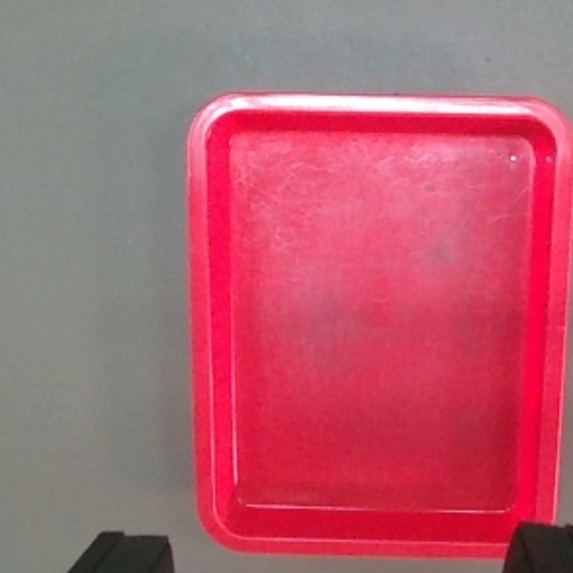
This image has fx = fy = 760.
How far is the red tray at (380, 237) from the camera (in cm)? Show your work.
Physical span ≈ 33.1 cm
Edge pixels: (374, 555), (382, 97)
Span in the image = √((382 - 374)² + (555 - 97)²) = 458 px
Depth = focal length × physical span / span in the image = 760 × 33.1 / 458 = 54.9 cm
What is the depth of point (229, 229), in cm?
55.1
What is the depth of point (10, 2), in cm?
52.9
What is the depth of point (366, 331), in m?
0.56
